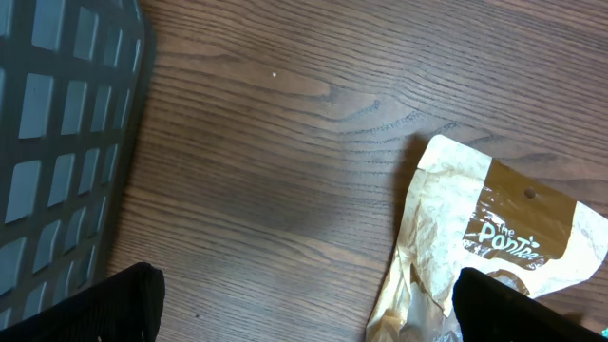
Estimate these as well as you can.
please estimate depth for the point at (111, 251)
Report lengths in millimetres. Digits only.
259
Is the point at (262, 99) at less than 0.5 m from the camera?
Yes
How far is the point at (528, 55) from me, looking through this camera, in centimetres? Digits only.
23.1
